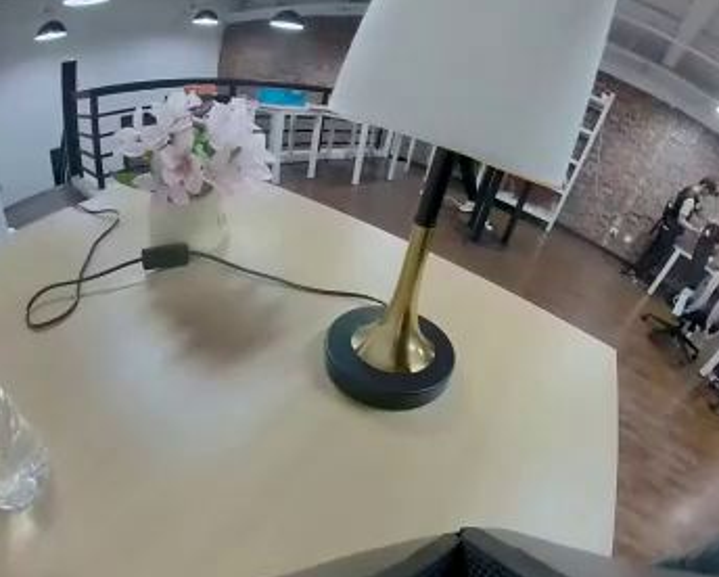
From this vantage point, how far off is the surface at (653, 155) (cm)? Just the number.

304.3

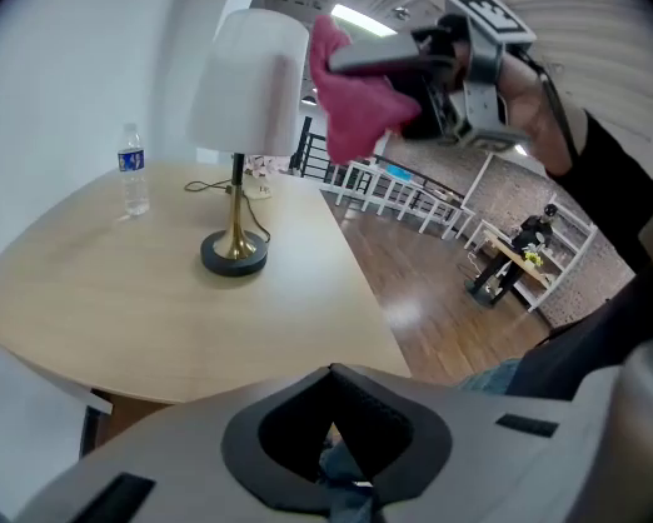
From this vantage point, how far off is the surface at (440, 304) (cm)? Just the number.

174.4

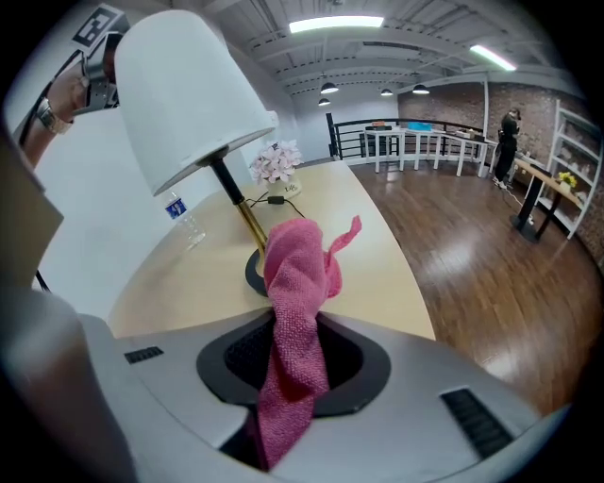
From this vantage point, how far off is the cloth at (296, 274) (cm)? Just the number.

9.4

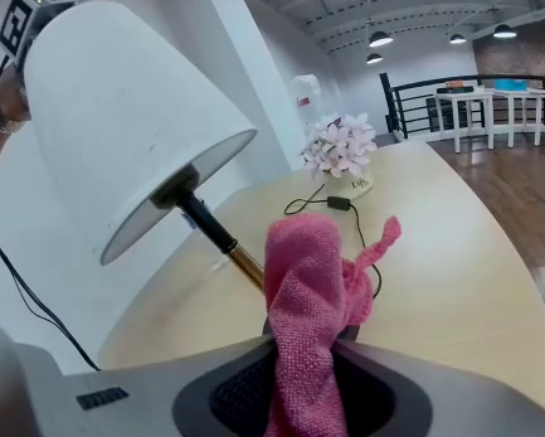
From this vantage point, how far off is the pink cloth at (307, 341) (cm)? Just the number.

7.3

